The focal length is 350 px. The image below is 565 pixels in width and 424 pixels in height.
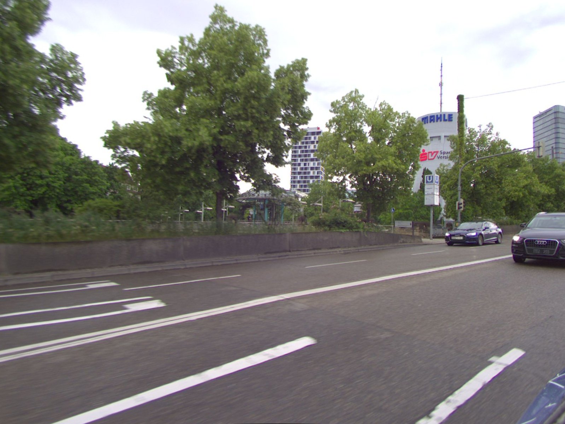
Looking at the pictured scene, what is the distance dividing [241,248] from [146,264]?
3917 mm

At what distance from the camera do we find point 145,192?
493 inches

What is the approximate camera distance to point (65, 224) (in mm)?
10832

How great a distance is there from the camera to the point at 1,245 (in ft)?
30.7

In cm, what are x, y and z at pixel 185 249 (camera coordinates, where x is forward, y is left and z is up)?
(1254, 348, -128)

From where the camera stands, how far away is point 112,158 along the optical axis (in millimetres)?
12459

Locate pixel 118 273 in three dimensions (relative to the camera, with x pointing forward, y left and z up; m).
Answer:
(10.46, 4.91, -1.77)

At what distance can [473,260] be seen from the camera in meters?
11.4

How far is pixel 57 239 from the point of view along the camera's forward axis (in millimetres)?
10523

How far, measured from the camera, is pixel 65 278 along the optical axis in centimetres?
950

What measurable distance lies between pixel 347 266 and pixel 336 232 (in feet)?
23.9

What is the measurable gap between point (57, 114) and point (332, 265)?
1025 centimetres

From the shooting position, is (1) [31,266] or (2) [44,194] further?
(2) [44,194]

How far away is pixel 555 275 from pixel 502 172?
24200 mm

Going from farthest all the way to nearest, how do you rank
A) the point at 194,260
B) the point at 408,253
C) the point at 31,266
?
1. the point at 408,253
2. the point at 194,260
3. the point at 31,266

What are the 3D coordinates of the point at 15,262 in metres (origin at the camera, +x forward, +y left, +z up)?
(9.49, 7.29, -1.33)

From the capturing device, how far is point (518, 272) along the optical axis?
29.8 feet

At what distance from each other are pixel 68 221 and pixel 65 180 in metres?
64.5

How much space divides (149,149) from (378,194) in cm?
1508

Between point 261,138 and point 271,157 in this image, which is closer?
point 261,138

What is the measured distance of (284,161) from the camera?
15956 millimetres

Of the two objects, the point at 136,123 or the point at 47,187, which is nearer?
the point at 136,123

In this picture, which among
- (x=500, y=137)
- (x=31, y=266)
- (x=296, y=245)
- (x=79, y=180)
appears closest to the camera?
(x=31, y=266)
